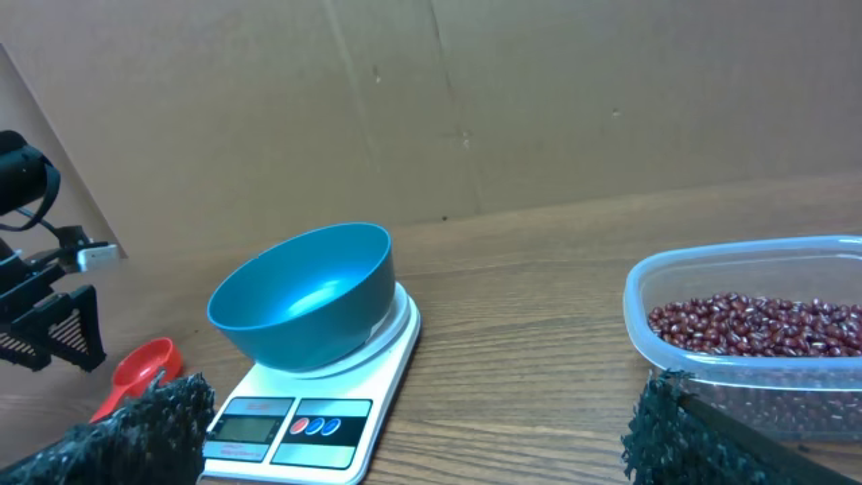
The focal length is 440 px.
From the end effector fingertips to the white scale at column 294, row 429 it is 11 inches.
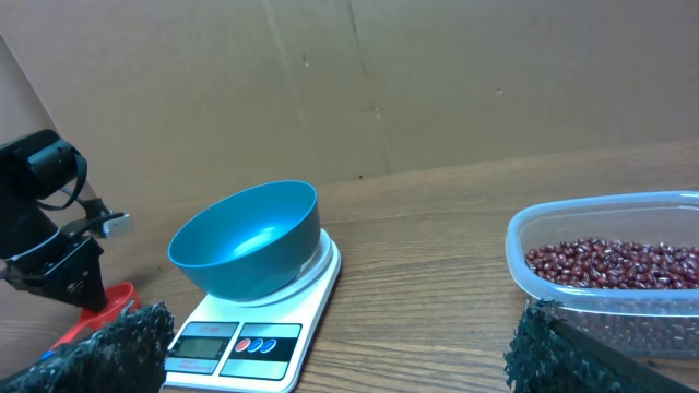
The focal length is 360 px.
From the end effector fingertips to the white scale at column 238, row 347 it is 11 inches.
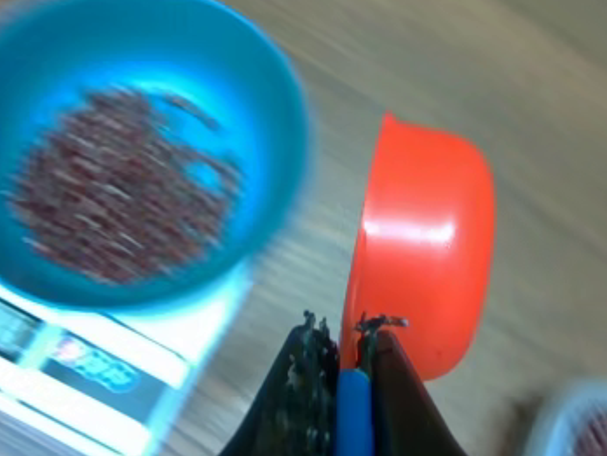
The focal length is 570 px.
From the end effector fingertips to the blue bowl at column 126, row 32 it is 11 inches.
